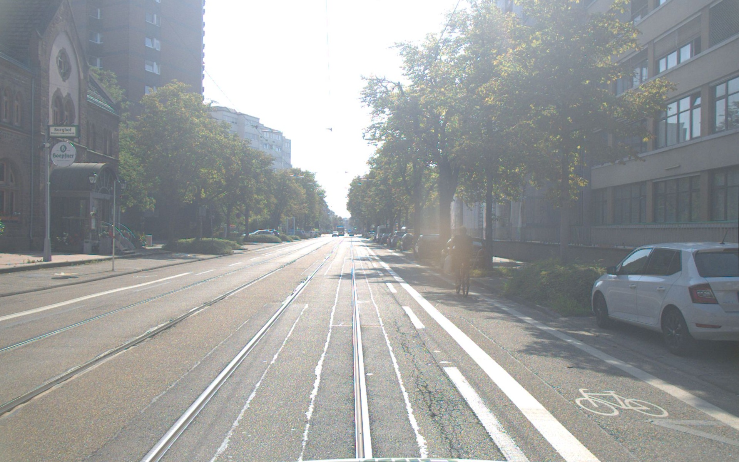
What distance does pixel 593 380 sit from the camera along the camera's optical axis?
6803 millimetres

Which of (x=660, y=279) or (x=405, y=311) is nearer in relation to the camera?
(x=660, y=279)

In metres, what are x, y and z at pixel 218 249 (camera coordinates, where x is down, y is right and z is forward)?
(1.37, -10.32, 40.85)

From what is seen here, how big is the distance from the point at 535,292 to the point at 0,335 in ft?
34.7

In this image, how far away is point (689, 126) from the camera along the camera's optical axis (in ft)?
111

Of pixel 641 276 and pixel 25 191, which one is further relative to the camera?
pixel 25 191

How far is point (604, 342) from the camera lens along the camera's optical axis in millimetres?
9323

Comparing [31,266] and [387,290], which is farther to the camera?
[31,266]

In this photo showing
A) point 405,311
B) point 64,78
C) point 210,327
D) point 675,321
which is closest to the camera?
point 675,321

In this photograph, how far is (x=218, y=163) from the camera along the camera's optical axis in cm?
4069

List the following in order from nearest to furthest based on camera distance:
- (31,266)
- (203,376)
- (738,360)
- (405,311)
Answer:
(203,376)
(738,360)
(405,311)
(31,266)

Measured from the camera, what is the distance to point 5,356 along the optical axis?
748 centimetres

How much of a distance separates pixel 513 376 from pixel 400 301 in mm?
6990

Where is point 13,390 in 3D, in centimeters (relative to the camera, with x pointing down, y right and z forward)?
(147, -343, 588)

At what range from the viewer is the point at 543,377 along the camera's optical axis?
22.1 ft

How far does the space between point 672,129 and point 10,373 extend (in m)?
37.0

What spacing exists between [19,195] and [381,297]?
2156 centimetres

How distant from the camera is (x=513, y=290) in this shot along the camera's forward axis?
16.0 m

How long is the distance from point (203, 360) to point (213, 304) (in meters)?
5.57

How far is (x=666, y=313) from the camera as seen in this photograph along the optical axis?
8818 mm

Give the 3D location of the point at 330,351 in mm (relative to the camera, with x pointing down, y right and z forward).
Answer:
(1525, -585, 8021)

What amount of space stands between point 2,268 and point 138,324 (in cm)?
1244

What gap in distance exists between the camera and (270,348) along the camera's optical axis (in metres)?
8.07
